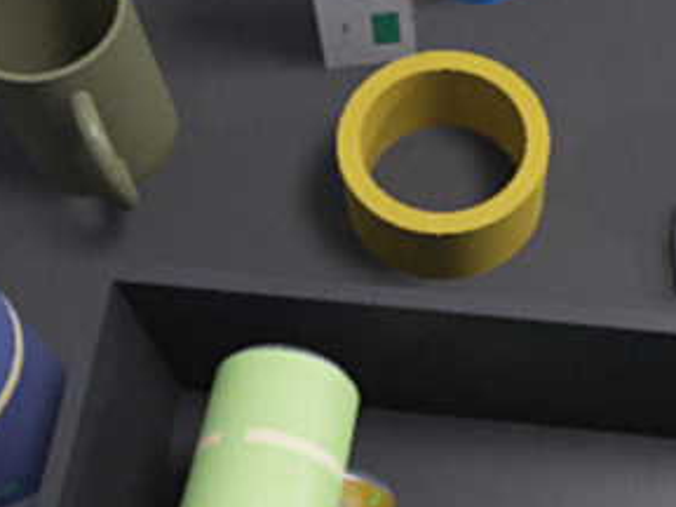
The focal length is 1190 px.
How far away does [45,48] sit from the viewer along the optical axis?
59.7cm

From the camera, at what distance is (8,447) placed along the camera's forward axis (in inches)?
17.76

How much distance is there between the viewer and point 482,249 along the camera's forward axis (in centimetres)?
53.8

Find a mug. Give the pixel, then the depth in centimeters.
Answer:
(55, 29), 59.1 centimeters

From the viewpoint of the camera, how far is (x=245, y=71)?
24.55 inches

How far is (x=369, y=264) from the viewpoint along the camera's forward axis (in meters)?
0.568

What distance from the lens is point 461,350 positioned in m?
0.455
